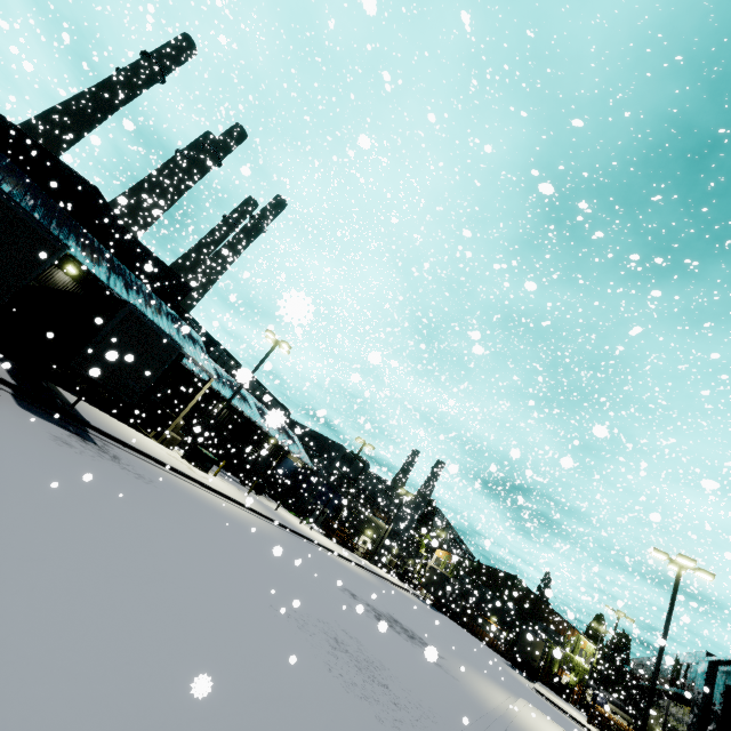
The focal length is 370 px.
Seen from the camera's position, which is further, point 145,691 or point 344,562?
point 344,562

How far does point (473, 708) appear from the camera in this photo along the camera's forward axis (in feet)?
41.8

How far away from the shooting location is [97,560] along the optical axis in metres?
5.96

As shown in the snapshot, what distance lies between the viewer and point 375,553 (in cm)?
4638

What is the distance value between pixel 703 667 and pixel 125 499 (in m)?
17.3

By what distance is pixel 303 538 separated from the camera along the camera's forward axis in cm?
2662

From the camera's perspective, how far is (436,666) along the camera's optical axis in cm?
1542

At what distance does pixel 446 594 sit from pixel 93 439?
48779mm

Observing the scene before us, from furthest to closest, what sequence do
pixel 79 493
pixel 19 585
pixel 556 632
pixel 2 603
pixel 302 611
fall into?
pixel 556 632
pixel 302 611
pixel 79 493
pixel 19 585
pixel 2 603

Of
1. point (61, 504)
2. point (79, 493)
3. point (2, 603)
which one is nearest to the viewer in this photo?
point (2, 603)

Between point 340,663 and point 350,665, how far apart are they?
0.42 meters

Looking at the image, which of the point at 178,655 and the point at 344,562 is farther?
the point at 344,562

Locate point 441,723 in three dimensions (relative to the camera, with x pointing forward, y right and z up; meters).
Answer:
(9.25, 1.92, -9.06)

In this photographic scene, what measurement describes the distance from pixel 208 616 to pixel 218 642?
738mm

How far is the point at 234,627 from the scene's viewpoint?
6871 mm

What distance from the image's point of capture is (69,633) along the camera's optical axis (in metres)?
4.12

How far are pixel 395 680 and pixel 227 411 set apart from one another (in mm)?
36563

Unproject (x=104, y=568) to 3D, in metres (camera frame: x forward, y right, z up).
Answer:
(5.87, -4.19, -3.26)

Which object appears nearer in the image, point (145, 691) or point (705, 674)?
point (145, 691)

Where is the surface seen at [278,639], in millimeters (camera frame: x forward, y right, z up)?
(7637, -1826, -5716)

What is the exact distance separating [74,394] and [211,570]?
2539cm

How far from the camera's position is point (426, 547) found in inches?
3081

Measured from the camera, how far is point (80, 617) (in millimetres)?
4469
